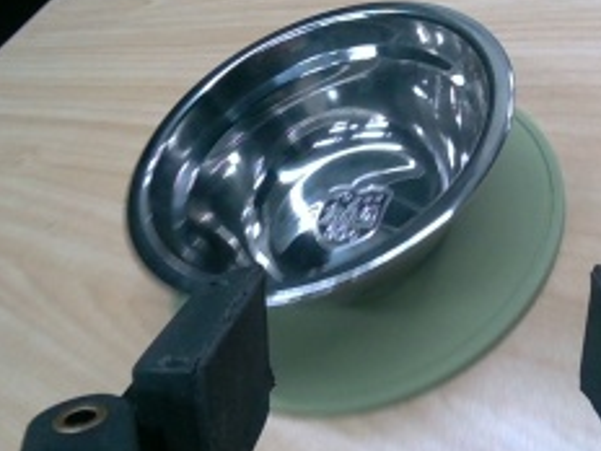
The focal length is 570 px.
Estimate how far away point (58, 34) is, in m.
0.453
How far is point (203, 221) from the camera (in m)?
0.219
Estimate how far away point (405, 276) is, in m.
0.198
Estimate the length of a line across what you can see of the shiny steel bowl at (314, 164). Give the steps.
Physical size ≈ 13.7 cm
Edge pixels: (132, 242), (511, 73)
Apparent size = sqrt((511 - 132)^2 + (242 - 73)^2) = 415 px
